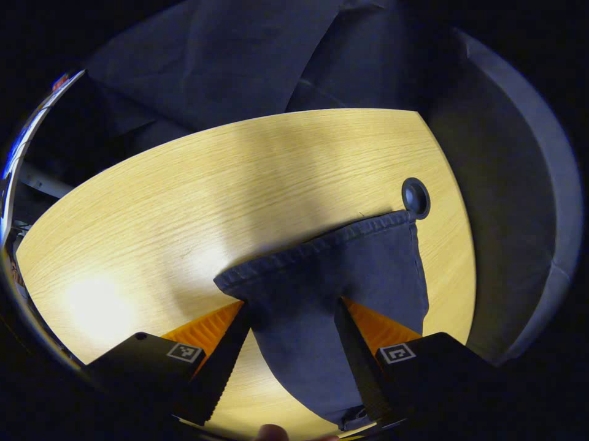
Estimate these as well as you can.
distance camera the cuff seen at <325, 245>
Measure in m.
0.172 metres

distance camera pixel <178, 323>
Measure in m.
0.134 metres

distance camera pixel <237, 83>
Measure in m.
0.340 metres

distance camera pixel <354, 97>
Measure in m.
0.348 metres

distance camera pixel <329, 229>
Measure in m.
0.188 metres

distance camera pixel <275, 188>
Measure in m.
0.179 metres

